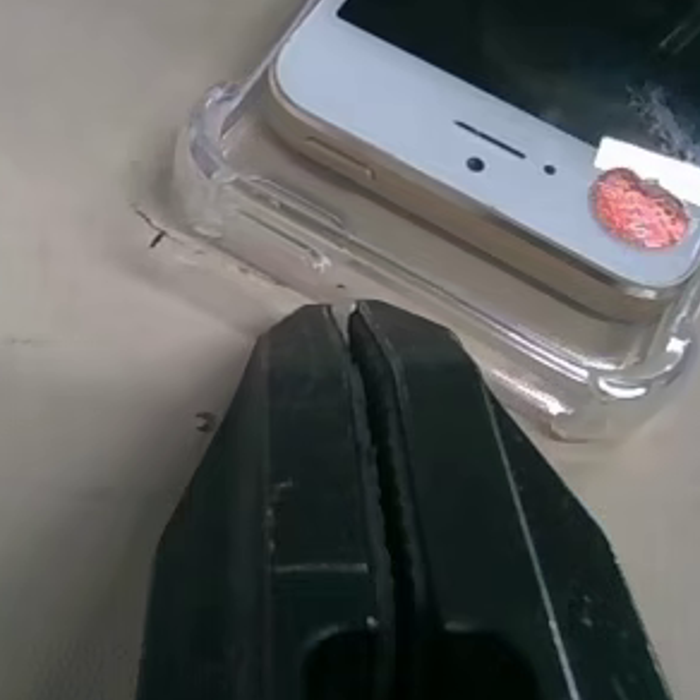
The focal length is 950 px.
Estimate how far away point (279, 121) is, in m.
0.108
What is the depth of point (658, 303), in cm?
10.3
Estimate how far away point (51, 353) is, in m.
0.097
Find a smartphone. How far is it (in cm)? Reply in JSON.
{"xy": [545, 53], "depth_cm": 11.7}
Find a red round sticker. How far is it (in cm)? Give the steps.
Pixel: (636, 209)
Edges: (594, 189), (684, 234)
Span in the image = √((684 - 594)² + (234 - 189)²) = 101 px
Actual span ≈ 1.1 cm
Distance from the camera = focal length × actual span / span in the image = 950 × 1.1 / 101 = 10.3 cm
